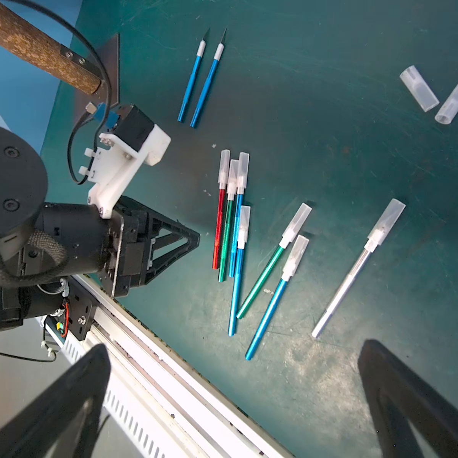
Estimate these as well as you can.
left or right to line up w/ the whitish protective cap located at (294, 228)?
Right

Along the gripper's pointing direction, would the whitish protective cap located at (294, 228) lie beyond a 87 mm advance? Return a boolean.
True

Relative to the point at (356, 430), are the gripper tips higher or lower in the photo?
Higher

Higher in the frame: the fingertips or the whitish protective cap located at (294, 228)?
The whitish protective cap located at (294, 228)

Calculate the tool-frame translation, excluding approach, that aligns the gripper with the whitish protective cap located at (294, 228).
68 mm to the right, 46 mm down

